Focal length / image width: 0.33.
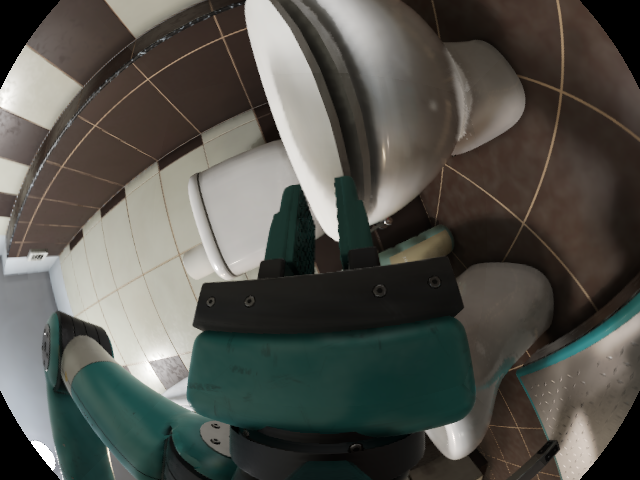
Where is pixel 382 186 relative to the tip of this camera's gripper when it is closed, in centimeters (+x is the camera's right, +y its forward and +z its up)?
(5.0, 4.1, 2.3)

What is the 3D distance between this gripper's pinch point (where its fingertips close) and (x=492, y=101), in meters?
0.359

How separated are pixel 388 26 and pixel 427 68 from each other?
0.040 metres

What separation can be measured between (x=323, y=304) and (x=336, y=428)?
3.7 cm

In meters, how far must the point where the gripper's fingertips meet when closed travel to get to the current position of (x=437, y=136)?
0.113

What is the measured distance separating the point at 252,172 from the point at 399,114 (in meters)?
0.502

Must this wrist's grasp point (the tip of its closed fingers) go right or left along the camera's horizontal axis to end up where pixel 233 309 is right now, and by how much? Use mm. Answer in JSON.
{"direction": "left", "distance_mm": 33}

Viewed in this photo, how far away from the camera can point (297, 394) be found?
0.153 ft

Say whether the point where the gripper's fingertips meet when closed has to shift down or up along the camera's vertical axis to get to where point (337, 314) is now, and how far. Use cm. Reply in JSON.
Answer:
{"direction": "down", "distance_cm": 4.4}

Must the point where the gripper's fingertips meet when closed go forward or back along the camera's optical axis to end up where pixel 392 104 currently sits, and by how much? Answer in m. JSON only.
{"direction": "back", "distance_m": 0.019}

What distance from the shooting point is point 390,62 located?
0.093 m

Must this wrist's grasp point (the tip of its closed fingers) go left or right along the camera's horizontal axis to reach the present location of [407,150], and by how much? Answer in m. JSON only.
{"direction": "right", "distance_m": 0.062}

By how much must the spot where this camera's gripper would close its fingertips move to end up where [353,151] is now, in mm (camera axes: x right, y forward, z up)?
(21, 8, 40)

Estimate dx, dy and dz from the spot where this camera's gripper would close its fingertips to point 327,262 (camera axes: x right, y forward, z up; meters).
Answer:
(0.024, 0.627, -0.102)

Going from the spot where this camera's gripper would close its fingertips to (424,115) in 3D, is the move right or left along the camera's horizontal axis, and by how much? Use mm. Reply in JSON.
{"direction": "right", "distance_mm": 71}

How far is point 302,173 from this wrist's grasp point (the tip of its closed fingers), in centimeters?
17.4

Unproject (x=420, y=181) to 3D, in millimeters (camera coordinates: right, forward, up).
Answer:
(95, 181, 55)

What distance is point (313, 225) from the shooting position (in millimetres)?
139

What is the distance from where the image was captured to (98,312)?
2.296 ft

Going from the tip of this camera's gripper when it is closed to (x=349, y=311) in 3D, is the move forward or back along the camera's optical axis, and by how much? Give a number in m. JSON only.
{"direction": "back", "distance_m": 0.070}
